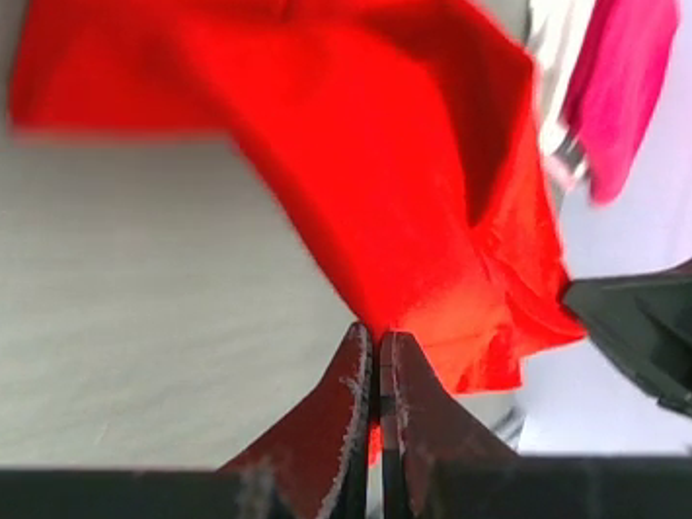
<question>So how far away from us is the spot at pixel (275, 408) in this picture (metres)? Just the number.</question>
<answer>0.376</answer>
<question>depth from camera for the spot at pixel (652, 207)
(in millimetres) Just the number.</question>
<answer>787</answer>
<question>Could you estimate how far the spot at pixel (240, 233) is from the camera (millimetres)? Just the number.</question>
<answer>315</answer>
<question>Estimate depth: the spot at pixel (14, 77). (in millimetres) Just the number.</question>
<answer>209</answer>
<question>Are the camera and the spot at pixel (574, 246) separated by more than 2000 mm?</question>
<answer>No.</answer>
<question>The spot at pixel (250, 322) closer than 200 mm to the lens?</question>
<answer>No.</answer>
